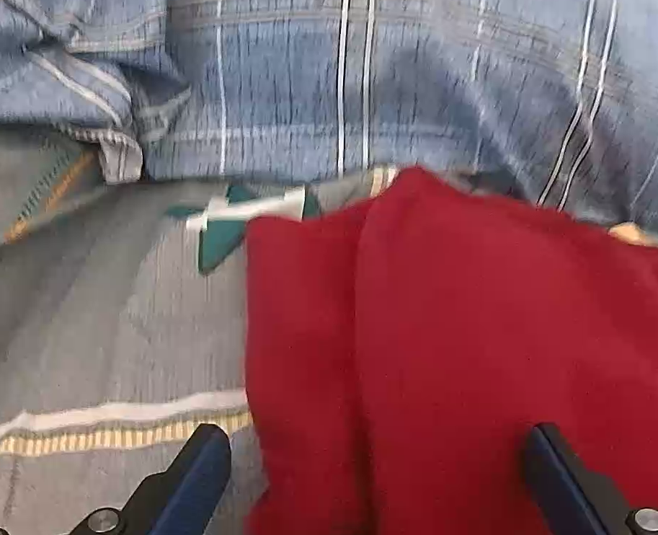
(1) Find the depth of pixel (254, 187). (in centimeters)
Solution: 26.0 cm.
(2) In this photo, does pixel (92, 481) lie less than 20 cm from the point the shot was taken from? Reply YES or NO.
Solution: YES.
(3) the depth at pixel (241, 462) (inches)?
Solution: 4.9 in.
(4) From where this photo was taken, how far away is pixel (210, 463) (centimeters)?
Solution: 9.6 cm.
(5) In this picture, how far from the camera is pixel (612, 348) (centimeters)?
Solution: 13.4 cm.
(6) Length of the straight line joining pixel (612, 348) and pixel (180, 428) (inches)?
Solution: 6.0 in.
